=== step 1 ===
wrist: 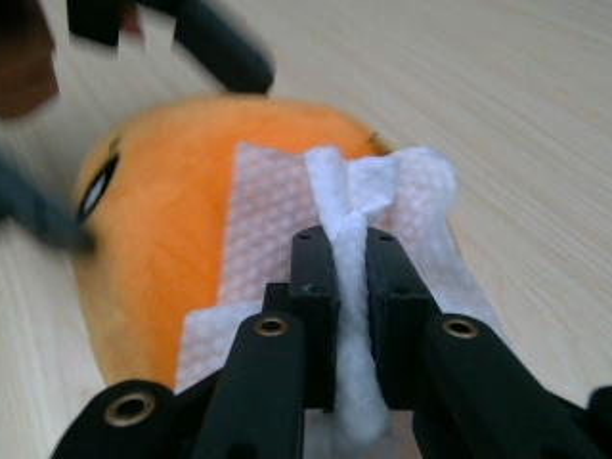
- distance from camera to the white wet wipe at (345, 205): 4.4 inches
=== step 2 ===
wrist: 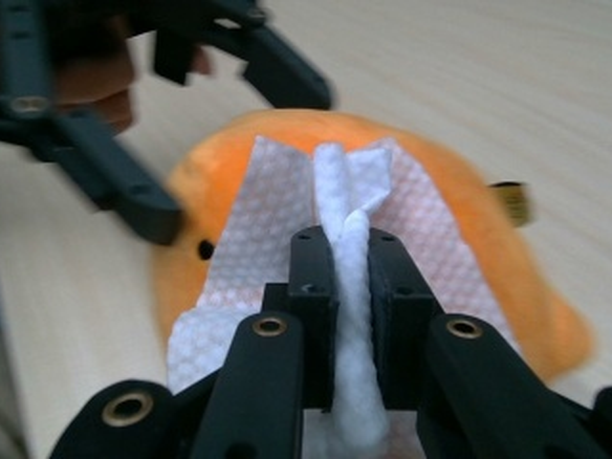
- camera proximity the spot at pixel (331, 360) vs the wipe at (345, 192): the spot at pixel (331, 360)
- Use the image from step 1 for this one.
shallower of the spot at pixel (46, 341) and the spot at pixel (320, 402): the spot at pixel (320, 402)
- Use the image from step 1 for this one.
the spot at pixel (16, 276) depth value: 7.9 inches
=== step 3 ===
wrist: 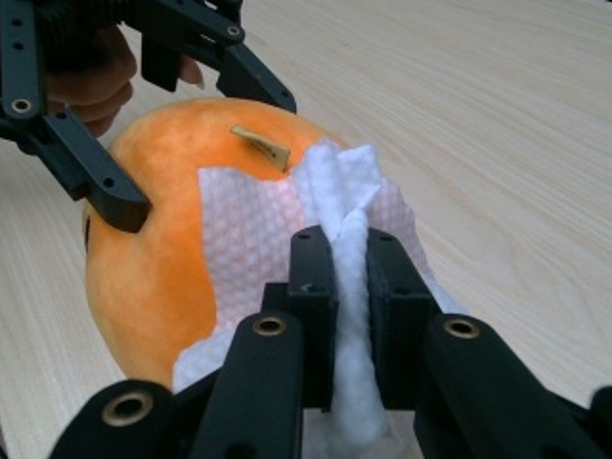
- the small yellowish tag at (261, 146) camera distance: 4.8 inches
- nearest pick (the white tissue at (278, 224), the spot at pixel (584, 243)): the white tissue at (278, 224)
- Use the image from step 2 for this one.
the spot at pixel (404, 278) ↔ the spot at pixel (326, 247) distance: 0.8 inches
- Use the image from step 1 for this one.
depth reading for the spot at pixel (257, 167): 4.4 inches
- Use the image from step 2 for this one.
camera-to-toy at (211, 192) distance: 4.3 inches
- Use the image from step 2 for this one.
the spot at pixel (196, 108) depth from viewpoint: 13.9 inches
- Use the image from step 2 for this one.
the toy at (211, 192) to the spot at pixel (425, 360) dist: 2.7 inches
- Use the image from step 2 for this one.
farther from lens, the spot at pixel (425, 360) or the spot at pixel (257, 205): the spot at pixel (257, 205)
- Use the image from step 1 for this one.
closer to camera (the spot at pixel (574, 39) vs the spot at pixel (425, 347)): the spot at pixel (425, 347)
